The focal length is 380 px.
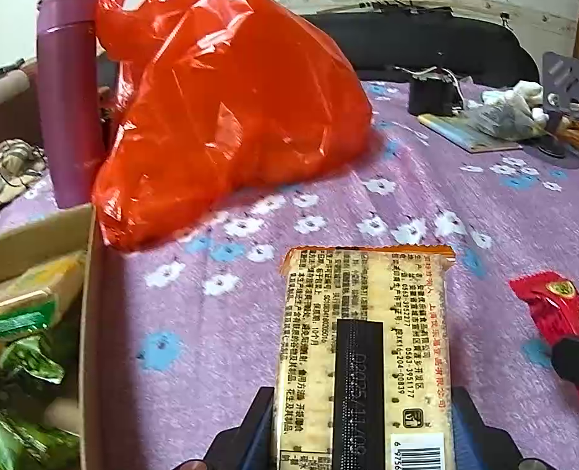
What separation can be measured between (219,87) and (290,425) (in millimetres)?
233

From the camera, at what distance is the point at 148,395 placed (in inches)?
6.58

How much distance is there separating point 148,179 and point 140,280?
0.072m

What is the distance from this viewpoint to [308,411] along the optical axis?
0.100 m

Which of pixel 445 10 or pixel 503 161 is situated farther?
pixel 445 10

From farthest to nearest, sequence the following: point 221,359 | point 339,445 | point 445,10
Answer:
point 445,10
point 221,359
point 339,445

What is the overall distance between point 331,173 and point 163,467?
255mm

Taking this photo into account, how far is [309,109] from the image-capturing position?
0.970 ft

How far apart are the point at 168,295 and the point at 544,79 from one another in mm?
428

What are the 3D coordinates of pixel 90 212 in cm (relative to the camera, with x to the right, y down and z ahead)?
(-15.2, -2.2, 26.1)

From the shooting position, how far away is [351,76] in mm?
322

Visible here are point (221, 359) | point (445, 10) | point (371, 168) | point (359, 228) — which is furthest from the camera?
point (445, 10)

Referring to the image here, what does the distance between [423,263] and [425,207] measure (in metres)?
0.136

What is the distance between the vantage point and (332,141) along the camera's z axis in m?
0.306

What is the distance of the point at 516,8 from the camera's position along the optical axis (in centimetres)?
128.6

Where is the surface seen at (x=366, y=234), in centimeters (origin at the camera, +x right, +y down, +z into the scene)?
(5.1, -0.1, 25.0)

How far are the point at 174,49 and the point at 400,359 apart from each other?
25.6 centimetres

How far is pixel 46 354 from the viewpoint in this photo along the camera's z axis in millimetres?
158

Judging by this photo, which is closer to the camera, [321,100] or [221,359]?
[221,359]

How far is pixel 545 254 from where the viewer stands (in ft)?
0.712

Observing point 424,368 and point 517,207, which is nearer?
point 424,368

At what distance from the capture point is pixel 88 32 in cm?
28.8

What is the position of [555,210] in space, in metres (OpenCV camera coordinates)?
(0.216, -0.028, 0.260)
